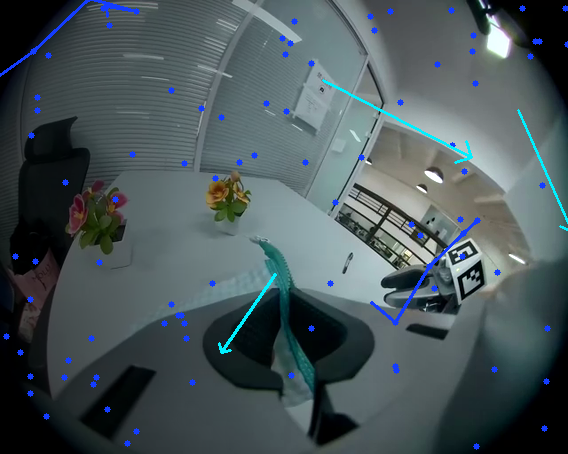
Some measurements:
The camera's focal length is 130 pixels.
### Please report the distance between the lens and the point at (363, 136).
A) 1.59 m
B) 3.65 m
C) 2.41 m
A

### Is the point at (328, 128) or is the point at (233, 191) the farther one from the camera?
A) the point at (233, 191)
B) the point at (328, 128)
B

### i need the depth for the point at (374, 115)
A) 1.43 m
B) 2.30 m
A

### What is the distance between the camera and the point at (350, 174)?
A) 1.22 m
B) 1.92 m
B

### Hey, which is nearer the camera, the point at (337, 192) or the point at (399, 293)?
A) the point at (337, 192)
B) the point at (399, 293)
B

